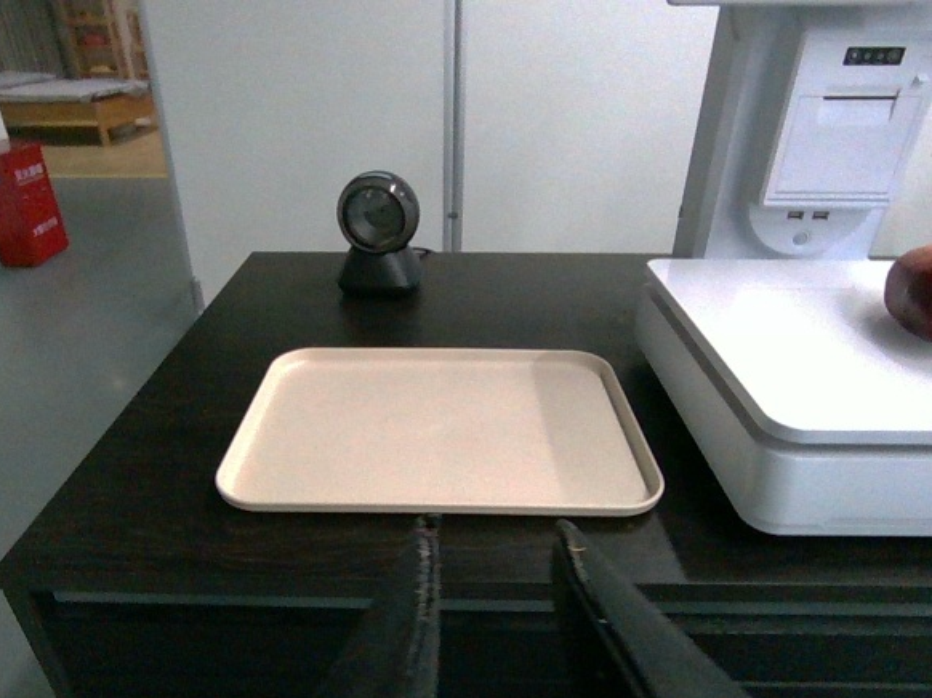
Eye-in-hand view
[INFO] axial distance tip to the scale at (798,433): 218 mm.
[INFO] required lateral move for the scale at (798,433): Right.
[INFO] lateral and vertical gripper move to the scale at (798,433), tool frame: 191 mm to the right, 125 mm down.
